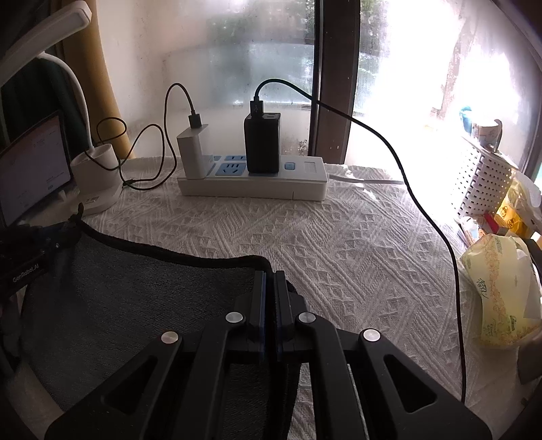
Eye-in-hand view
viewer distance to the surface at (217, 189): 24.9 centimetres
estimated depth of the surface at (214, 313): 14.1 centimetres
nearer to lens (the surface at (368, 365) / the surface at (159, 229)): the surface at (368, 365)
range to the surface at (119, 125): 29.2 centimetres
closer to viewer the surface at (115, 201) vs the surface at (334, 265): the surface at (334, 265)
